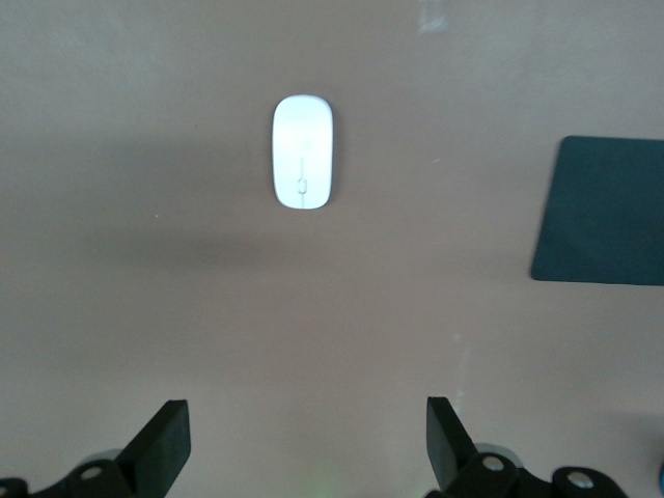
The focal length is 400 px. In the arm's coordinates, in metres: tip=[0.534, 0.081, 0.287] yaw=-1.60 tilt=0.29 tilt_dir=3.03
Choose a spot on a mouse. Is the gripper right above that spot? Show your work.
Mouse: pixel (303, 137)
Spot straight below the gripper: (331, 212)
Offset right in the picture ≈ -0.025 m
Offset up in the picture ≈ 0.079 m
Picture right, in the arm's axes = (cos(yaw), sin(yaw)) = (cos(-1.60), sin(-1.60)) = (-0.029, -1.000)
Picture up, in the arm's axes = (-sin(yaw), cos(yaw)) = (1.000, -0.029)
Move = offset right × picture right + offset up × picture up = -0.025 × (-0.029, -1.000) + 0.079 × (1.000, -0.029) = (0.080, 0.023) m
Target = tip + move = (0.534, 0.081) + (0.080, 0.023) = (0.614, 0.104) m
Distance to move = √(0.080² + 0.023²) = 0.083 m
Lined up (within 0.02 m)? 0.083 ≥ 0.02, so no
